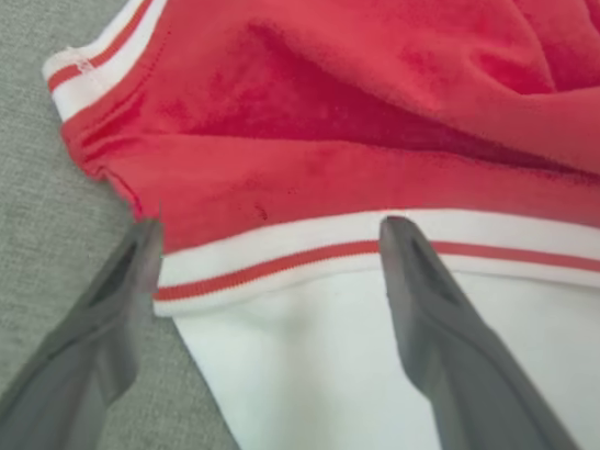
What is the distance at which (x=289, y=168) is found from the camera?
0.155m

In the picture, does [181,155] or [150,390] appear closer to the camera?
[150,390]

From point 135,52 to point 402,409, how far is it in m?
0.127

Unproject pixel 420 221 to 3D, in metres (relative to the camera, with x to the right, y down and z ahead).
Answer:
(0.036, -0.001, 0.162)

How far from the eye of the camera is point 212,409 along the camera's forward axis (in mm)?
130

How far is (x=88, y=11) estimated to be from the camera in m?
0.182

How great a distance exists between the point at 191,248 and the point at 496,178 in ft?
0.322

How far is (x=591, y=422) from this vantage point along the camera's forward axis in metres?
0.148

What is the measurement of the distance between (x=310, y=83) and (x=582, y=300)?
10.7 cm

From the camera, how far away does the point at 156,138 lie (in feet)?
0.493

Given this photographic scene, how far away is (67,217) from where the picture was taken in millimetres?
140

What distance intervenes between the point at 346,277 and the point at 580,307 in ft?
0.248

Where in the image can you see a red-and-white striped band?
(499, 252)

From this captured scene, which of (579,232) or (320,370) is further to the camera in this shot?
(579,232)

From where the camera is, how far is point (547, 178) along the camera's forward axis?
174mm

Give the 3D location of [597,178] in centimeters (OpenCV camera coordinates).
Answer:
(9.6, -1.5, 17.5)

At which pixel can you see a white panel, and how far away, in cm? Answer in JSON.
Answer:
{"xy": [352, 416], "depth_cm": 13.5}

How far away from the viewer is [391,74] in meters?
0.146

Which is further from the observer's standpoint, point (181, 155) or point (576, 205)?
point (576, 205)
